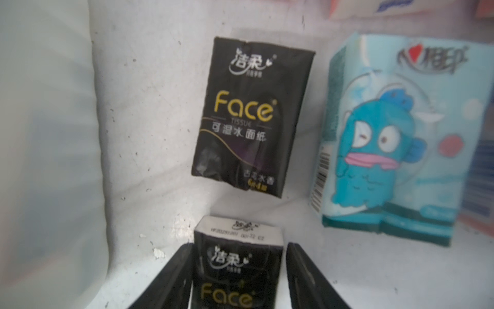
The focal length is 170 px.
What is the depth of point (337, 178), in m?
0.070
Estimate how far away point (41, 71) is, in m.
0.079
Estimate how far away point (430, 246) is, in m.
0.093
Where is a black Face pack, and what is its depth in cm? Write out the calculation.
Location: (238, 267)
Edges: (194, 261), (280, 265)
Size in pixels = sqrt((280 - 194)^2 + (265 - 261)^2) = 86 px
Physical size ≈ 4.3 cm
Depth = focal length * physical size / size in pixels = 170 * 4.3 / 86 = 8.5 cm
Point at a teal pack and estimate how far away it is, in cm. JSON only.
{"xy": [395, 139], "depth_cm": 6.4}
